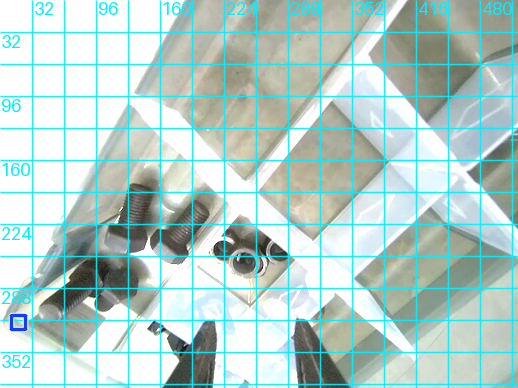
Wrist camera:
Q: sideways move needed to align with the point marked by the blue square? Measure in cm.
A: left by 14.8 centimetres
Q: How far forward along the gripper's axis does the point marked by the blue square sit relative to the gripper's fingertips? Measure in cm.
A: about 3.2 centimetres
